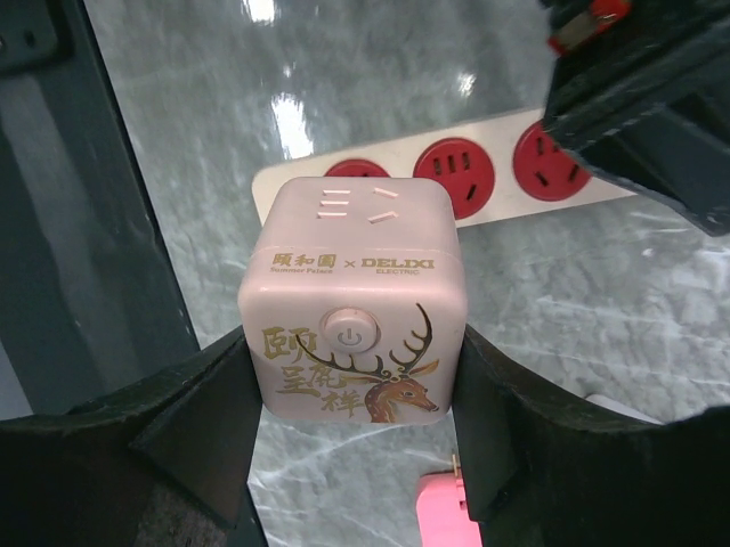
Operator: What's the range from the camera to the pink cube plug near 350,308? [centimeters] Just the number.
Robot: 10.7
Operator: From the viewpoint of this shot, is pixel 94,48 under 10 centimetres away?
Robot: No
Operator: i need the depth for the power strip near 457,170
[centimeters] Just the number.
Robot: 20.1
